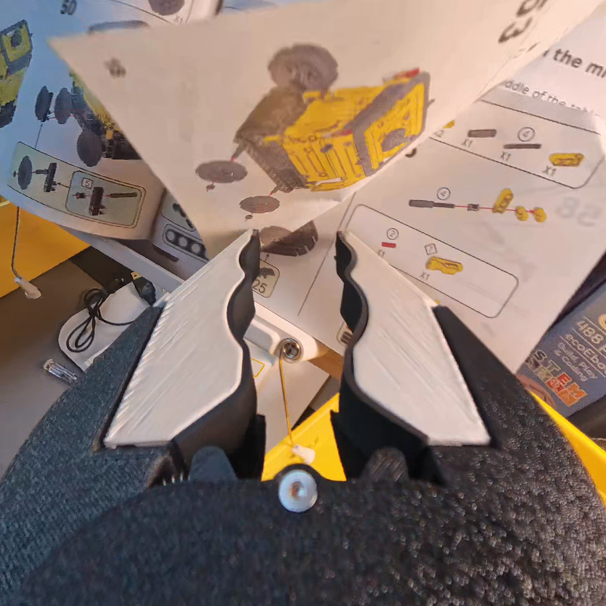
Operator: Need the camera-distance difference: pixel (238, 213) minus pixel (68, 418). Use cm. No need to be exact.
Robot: Roughly 6 centimeters.
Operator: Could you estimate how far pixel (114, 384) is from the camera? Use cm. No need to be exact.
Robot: Around 7 centimeters.
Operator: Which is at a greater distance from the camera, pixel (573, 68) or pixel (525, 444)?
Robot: Pixel (573, 68) is the more distant one.
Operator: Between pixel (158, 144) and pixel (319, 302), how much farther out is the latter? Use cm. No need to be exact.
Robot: Roughly 8 centimeters farther from the camera.
